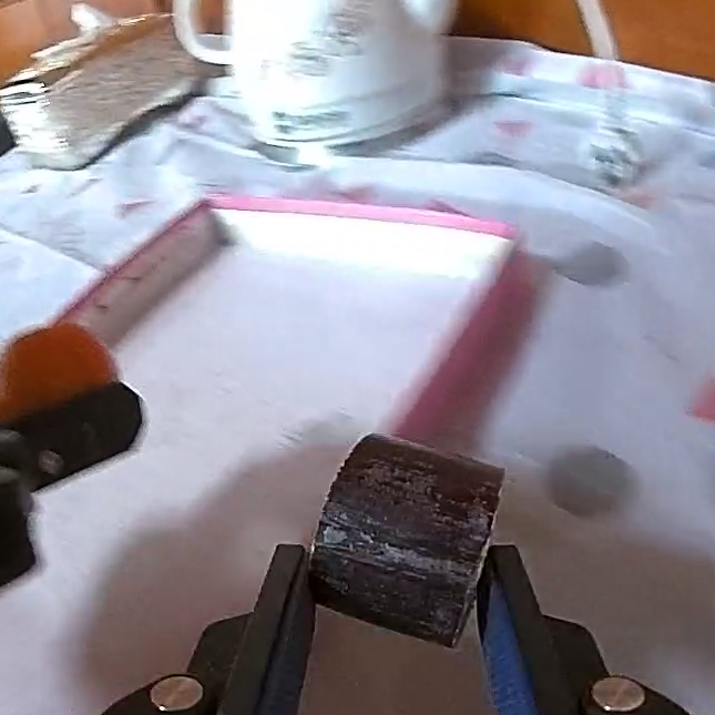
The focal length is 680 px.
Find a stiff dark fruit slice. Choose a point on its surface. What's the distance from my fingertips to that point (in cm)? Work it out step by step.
Where the fingertips would meet: pixel (400, 569), depth ~ 12.9 cm
Stiff dark fruit slice: pixel (410, 539), depth ~ 11.1 cm
Forward = object depth - fingertip depth = 11.1 - 12.9 = -1.8 cm
Right of the fingertips ~ 0.2 cm
Down from the fingertips ~ -1.0 cm
Straight-line distance = sqrt(forward**2 + right**2 + down**2) = sqrt((-1.8)**2 + 0.2**2 + (-1.0)**2) = 2.1 cm
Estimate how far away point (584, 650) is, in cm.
8.8
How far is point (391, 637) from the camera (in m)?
0.19
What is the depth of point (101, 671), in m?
0.19
